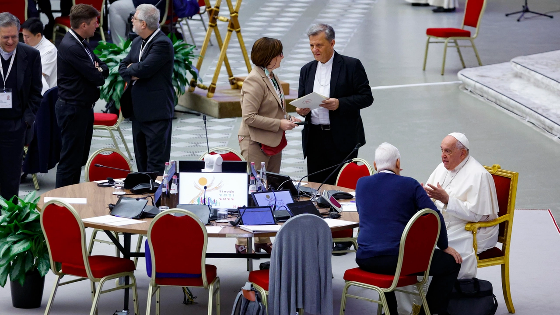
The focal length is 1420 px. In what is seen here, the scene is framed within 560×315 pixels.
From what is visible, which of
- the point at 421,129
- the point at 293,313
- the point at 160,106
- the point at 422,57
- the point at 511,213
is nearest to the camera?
the point at 293,313

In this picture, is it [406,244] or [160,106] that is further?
[160,106]

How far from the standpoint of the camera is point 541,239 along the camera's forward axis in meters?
11.4

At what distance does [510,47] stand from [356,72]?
50.2 ft

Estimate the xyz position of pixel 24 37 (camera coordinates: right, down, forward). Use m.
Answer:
(-2.68, -1.25, 14.83)

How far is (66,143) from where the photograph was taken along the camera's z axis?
39.8 feet

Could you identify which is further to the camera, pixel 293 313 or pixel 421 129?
pixel 421 129

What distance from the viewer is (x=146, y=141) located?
40.5ft

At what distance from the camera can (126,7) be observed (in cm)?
2239

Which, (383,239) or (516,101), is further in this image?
(516,101)

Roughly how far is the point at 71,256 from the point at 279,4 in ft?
88.1

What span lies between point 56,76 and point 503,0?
22.7 meters

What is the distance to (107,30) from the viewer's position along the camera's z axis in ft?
82.1

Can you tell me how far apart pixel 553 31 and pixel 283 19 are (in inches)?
239

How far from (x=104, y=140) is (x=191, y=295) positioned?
7.83 meters

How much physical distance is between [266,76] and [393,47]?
653 inches

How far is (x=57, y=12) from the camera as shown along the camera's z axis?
24.5m

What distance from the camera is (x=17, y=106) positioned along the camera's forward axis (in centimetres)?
1114

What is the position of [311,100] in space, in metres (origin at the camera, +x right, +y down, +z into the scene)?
(0.23, -0.42, 10.37)

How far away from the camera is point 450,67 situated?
23.8 metres

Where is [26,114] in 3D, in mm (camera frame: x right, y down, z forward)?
(-2018, -339, 11266)

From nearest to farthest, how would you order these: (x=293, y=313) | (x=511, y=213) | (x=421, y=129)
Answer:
1. (x=293, y=313)
2. (x=511, y=213)
3. (x=421, y=129)

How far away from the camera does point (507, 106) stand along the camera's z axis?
19391 mm
